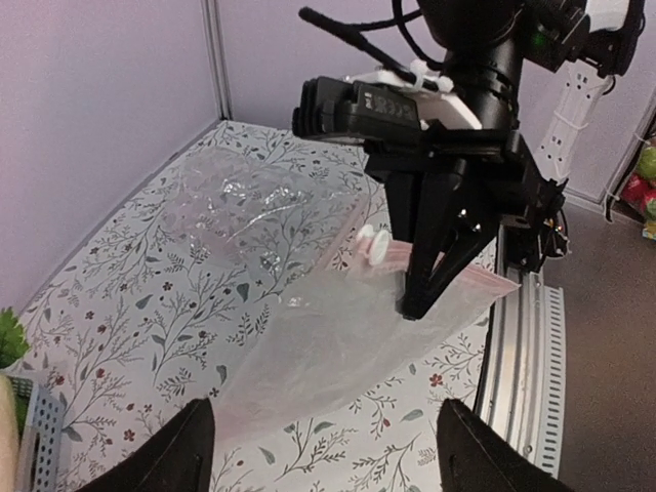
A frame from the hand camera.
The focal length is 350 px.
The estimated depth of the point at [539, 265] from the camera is 20.7 inches.
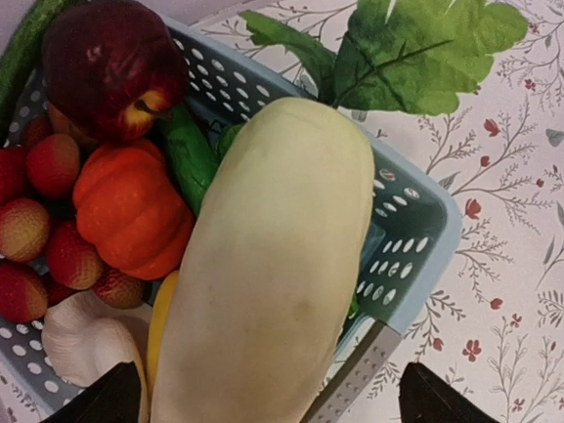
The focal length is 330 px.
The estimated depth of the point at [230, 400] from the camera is 3.8 inches.
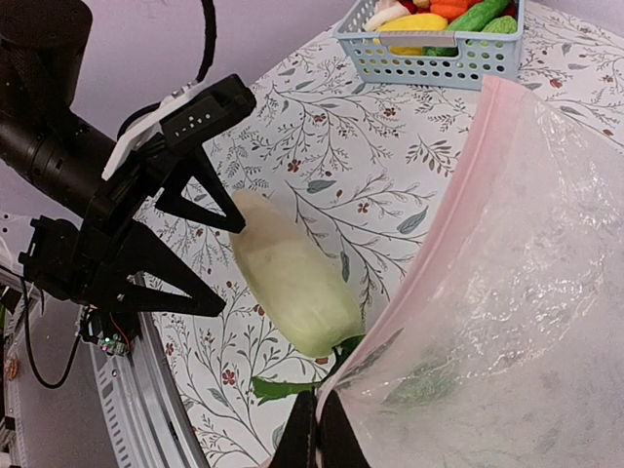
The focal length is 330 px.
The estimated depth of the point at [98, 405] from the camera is 13.3 inches.
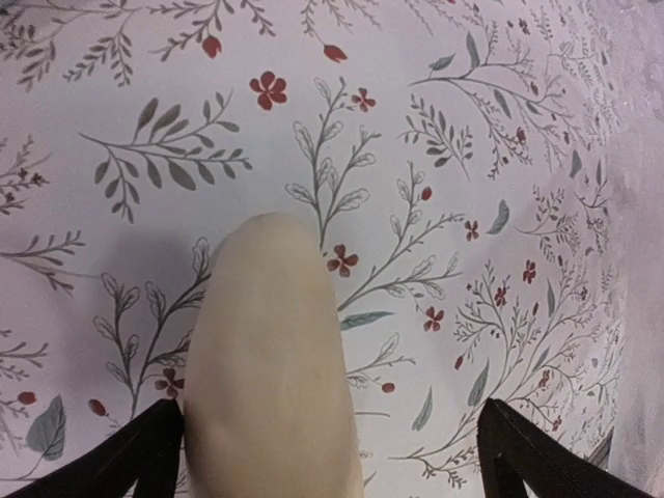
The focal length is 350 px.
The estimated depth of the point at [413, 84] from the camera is 6.7 inches.
